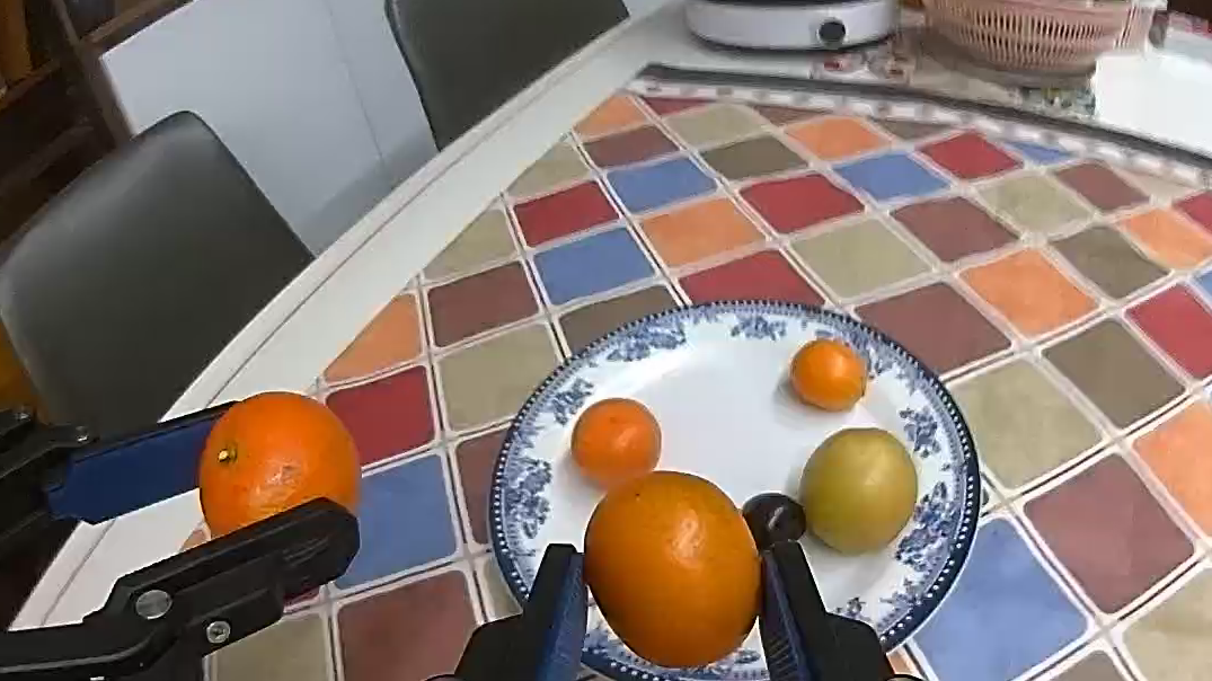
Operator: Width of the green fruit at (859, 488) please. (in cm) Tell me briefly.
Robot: Somewhere near 4.5 cm.
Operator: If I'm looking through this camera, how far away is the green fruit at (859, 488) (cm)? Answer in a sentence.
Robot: It's roughly 25.2 cm from the lens.
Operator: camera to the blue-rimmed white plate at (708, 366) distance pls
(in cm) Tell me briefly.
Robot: Depth: 35.7 cm.
